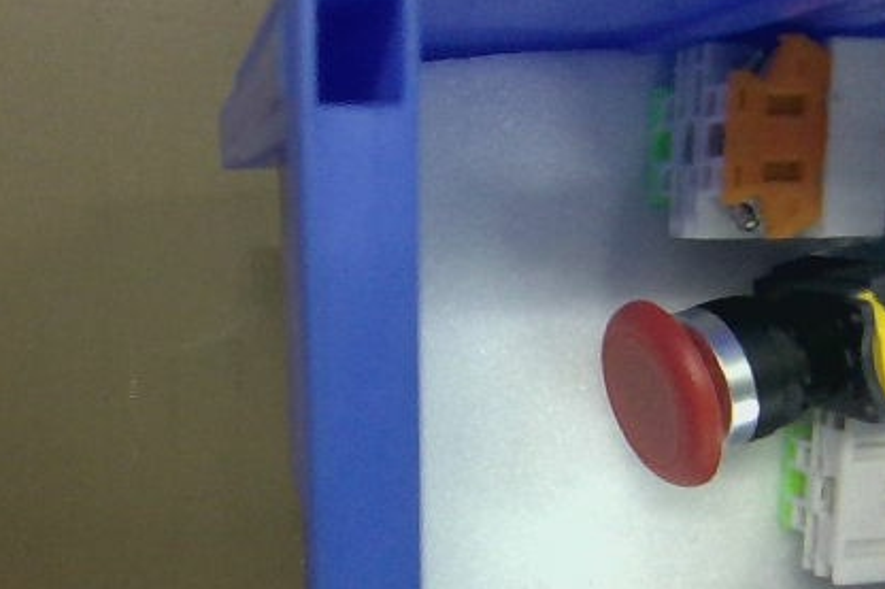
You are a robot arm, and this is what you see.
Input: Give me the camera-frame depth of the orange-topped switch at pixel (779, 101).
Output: 219 millimeters
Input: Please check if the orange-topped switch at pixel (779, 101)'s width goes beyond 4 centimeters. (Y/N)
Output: N
